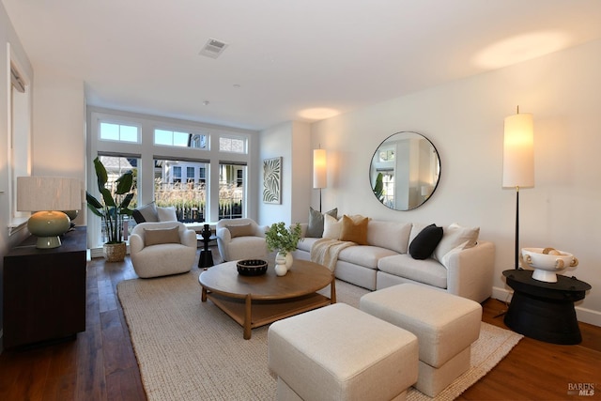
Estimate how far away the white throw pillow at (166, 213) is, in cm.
545.3
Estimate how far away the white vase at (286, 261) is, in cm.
309.0
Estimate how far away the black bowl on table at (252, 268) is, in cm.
303.3
